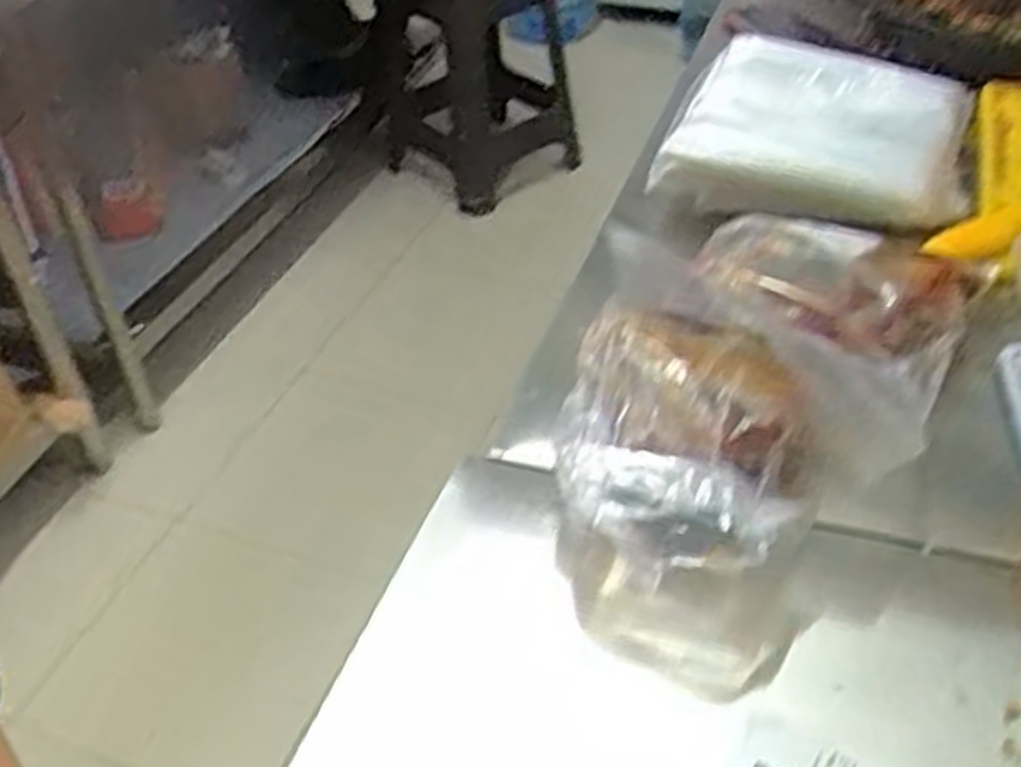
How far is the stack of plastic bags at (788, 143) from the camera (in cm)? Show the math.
Opposite edges: (647, 173), (970, 202)
Real size ≈ 27.2 cm
Apparent size = √((970 - 647)² + (202 - 173)²) = 324 px
Focal length ≈ 1080 px
Depth = focal length × real size / apparent size = 1080 × 27.2 / 324 = 90.7 cm
